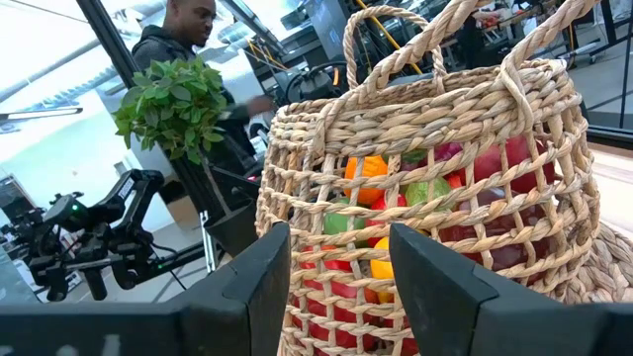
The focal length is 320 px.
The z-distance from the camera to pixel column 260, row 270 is 7 centimeters.
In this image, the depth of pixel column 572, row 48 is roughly 410 centimeters.
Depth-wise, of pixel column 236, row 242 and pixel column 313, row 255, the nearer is pixel column 313, row 255.
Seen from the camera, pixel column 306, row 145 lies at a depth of 24 centimeters.
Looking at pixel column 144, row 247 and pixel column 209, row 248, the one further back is pixel column 144, row 247.
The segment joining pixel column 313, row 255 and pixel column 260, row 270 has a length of 16 centimeters.
